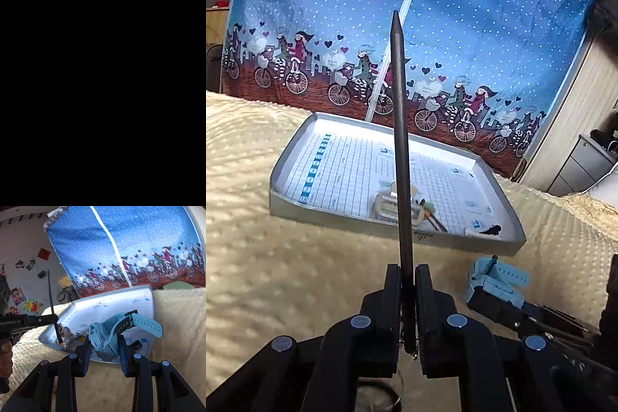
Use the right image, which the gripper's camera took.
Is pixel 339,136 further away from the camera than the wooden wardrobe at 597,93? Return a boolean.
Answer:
false
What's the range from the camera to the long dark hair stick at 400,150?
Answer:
The camera is separated from the long dark hair stick at 400,150 by 10.5 centimeters.
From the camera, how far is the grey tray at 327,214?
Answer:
Along the camera's viewing axis, the grey tray at 327,214 is 26.4 centimeters out.
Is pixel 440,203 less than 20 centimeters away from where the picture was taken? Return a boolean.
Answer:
false
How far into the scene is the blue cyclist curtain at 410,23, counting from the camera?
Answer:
The distance between the lens and the blue cyclist curtain at 410,23 is 76.0 centimeters.
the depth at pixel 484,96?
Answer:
The camera is separated from pixel 484,96 by 93.2 centimeters.
